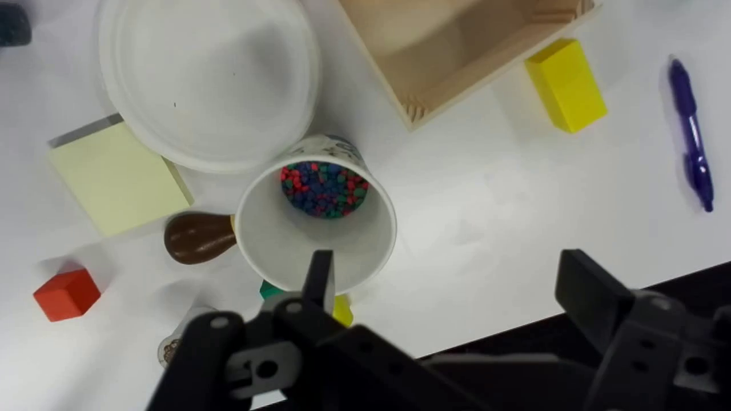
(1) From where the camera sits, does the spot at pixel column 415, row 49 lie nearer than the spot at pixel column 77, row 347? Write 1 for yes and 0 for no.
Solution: 1
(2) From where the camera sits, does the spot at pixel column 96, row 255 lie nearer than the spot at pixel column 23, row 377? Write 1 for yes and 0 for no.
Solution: 1
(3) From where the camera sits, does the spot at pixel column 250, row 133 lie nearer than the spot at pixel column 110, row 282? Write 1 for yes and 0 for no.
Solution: 1
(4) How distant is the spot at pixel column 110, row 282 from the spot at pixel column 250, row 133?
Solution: 194 millimeters
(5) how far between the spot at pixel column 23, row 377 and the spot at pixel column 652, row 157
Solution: 610 millimeters
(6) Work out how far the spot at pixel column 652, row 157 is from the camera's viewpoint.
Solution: 338 millimeters
